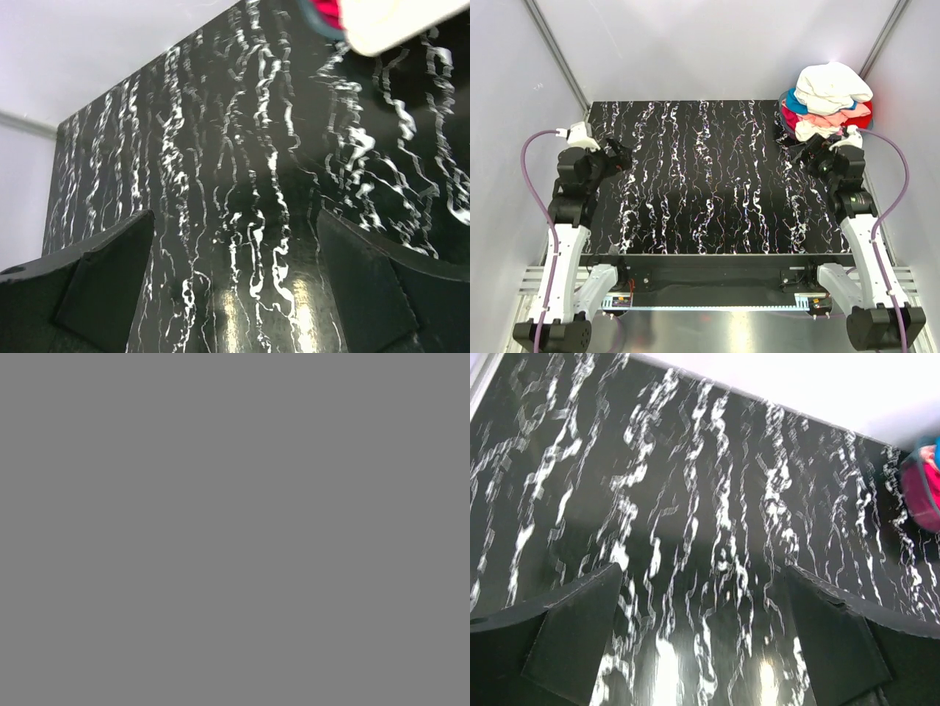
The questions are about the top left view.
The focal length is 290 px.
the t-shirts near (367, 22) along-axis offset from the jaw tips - 22.6 cm
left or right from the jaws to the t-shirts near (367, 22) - right
